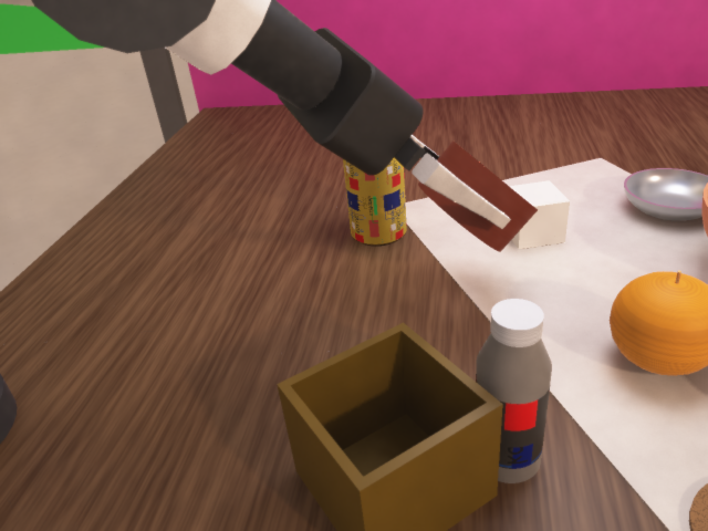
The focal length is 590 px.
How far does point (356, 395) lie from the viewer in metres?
0.412

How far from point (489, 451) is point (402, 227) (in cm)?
35.0

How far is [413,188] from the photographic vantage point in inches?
31.11

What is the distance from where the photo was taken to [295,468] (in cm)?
41.8

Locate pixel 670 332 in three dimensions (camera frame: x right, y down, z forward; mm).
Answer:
(227, 48, 422)

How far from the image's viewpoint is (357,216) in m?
0.657

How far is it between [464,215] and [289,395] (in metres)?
0.212

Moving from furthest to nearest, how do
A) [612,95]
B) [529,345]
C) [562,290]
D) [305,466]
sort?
[612,95]
[562,290]
[305,466]
[529,345]

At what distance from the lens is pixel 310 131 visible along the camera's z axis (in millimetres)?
381

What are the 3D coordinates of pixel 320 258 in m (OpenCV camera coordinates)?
(-0.038, -0.008, 0.662)

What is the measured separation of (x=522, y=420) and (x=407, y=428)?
103mm

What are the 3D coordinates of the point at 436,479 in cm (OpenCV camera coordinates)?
(4.8, 12.3, 34.0)

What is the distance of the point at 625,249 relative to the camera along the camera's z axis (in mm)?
618

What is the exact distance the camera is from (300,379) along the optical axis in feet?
1.235

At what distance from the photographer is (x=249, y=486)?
1.359ft

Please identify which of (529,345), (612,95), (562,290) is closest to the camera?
(529,345)

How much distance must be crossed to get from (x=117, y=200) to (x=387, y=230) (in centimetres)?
42.3

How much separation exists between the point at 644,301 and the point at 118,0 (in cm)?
39.3

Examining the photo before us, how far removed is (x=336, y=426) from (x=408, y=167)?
0.611 ft

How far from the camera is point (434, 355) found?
0.384 m

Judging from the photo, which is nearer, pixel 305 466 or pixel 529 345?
pixel 529 345

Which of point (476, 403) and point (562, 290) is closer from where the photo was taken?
point (476, 403)
